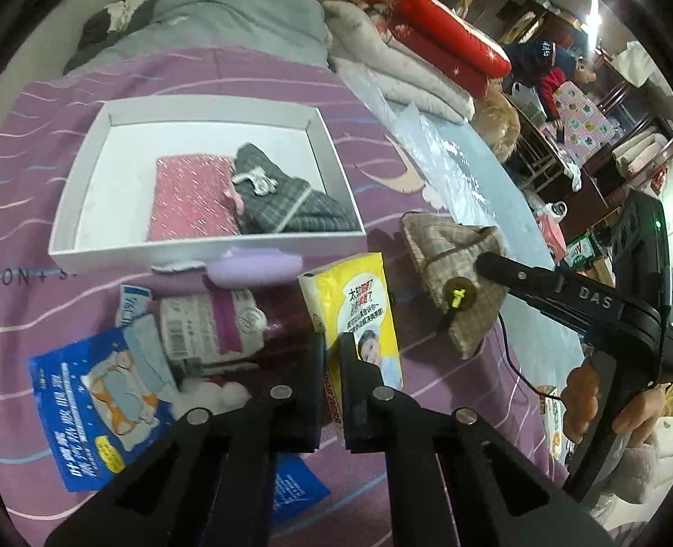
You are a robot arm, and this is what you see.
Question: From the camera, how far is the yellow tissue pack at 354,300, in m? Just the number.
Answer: 0.130

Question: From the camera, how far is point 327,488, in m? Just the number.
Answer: 0.137

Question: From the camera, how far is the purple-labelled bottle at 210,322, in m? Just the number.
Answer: 0.142

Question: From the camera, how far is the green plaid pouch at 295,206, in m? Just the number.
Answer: 0.200

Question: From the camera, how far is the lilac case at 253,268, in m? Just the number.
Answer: 0.154

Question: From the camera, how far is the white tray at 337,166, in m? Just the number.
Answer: 0.263

